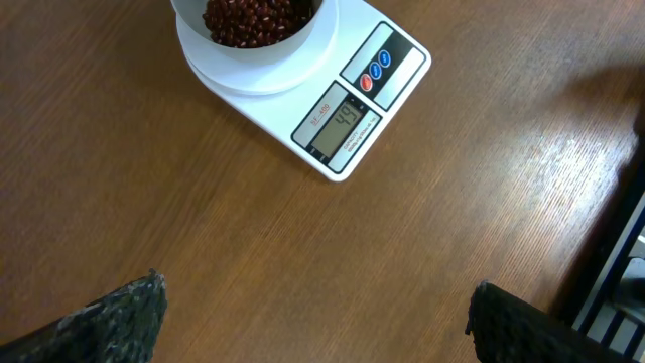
**In the end effector frame, what up/down move lines me up with the scale seen at x=324, y=96? Reply in plain English.**
Offset is 1.2cm up.

**Could you estimate how far the display seen at x=348, y=115 is from the camera? Reply in plain English.**
Estimated at 29.6cm.

**Is the display seen at x=348, y=115 on the gripper's right or left side? Reply in plain English.**
Right, I think.

